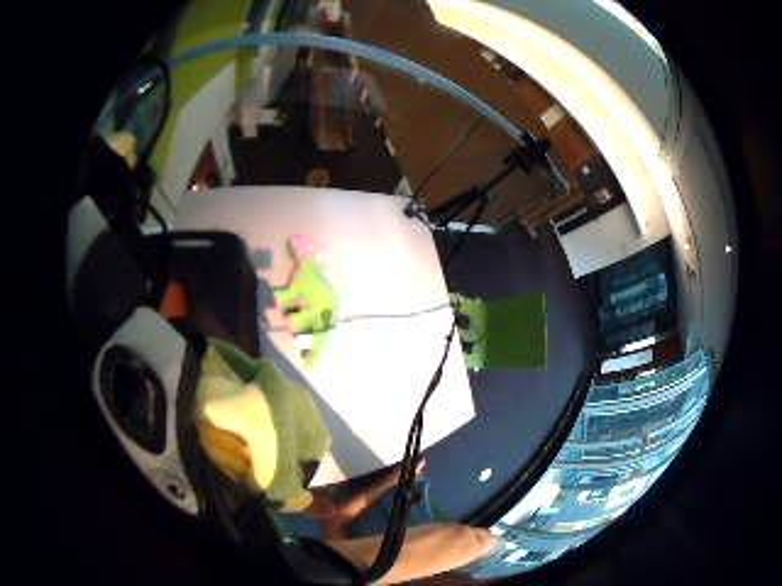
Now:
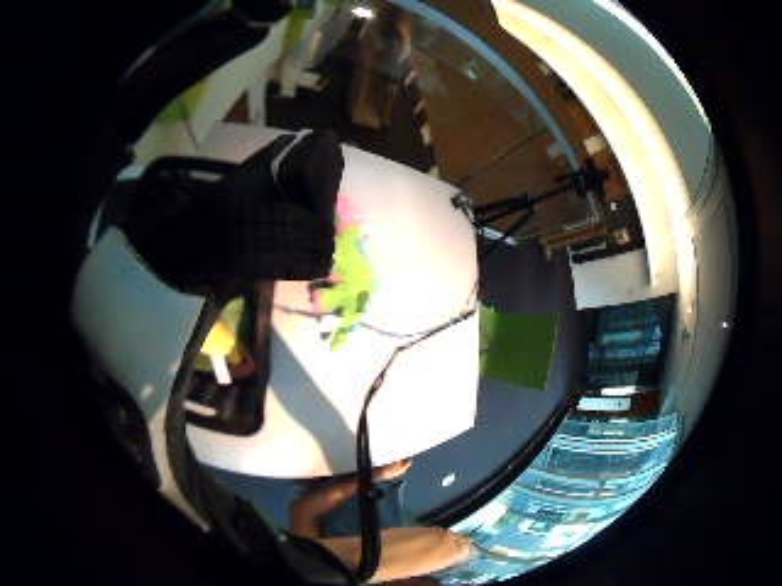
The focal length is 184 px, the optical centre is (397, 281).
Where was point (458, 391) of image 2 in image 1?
[446, 385]
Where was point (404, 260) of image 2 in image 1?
[364, 275]
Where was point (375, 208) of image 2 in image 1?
[329, 236]
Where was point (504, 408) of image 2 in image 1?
[522, 393]
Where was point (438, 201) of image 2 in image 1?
[391, 216]
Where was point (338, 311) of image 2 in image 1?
[309, 330]
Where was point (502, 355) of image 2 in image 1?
[496, 342]
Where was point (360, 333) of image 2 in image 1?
[335, 346]
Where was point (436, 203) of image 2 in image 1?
[389, 219]
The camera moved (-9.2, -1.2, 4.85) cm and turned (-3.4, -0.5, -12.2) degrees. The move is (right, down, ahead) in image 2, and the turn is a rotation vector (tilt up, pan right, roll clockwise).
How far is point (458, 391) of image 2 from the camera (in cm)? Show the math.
In image 1: (446, 385)
Lens distortion: too large to triangulate
Estimated depth ~ 48.2 cm
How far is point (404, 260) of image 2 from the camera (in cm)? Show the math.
In image 1: (364, 275)
Lens distortion: small
Without the rotation = (364, 275) rotated by (3.4, 0.5, 12.2) degrees = (369, 257)
Shift in x = 369 - 404 = -35 px
Pixels from centre = 369 - 397 = -28 px
Depth = (focal length * move right - pixels from centre * move ahead) / shift = (184 * (-9.2) - (-28) * 4.85) / (-35) = (-1692.8 - (-135.8)) / (-35) = -1557 / (-35) = 44.5 cm
